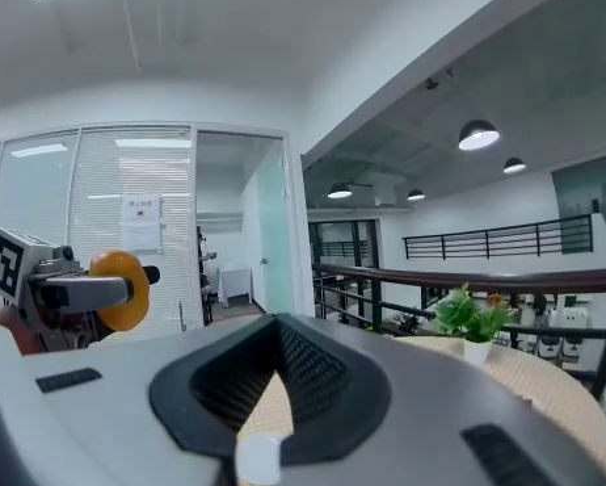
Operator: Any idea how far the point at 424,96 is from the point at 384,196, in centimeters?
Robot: Straight line: 260.7 cm.
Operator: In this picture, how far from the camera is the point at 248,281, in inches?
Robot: 163.0 in or so.
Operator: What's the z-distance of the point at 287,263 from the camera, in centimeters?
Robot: Its depth is about 201.4 cm.
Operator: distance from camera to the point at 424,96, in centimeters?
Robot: It's roughly 259.3 cm from the lens.
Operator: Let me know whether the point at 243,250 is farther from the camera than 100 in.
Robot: yes
